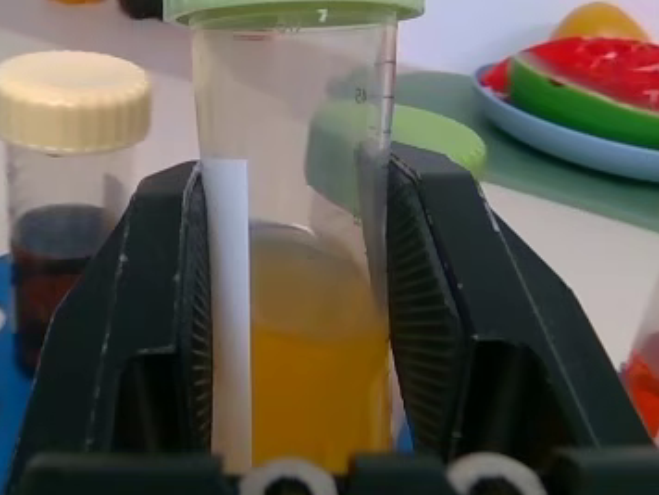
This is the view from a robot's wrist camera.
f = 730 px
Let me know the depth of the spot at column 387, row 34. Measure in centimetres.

8.7 centimetres or so.

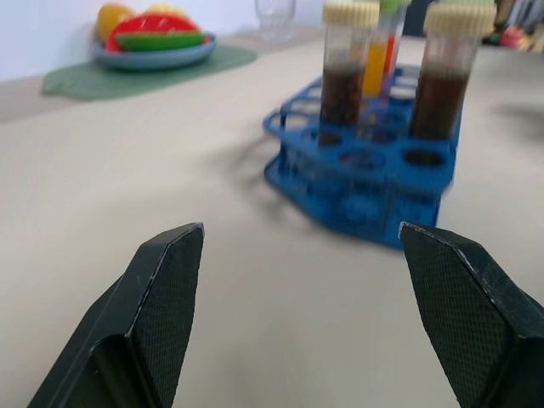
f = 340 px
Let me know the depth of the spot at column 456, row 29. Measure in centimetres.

20.5 centimetres or so.

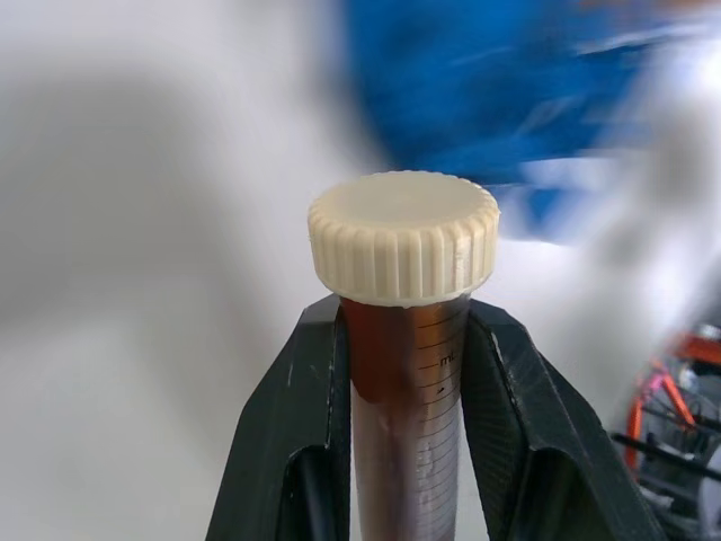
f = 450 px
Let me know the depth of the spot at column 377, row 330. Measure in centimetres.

7.7 centimetres or so.

